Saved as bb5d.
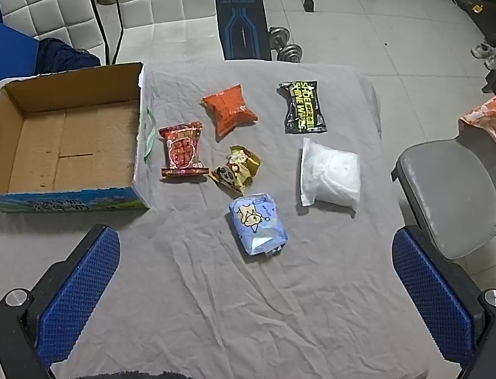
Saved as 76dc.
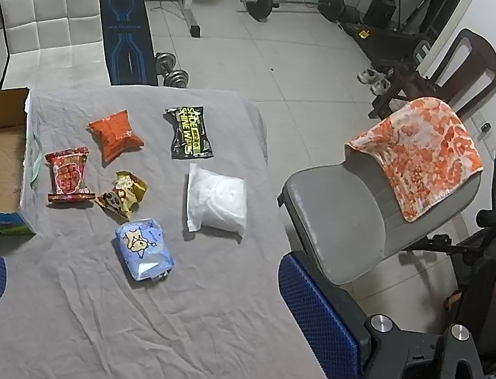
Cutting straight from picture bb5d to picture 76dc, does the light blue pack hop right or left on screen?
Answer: left
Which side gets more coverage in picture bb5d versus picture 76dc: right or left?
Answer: left
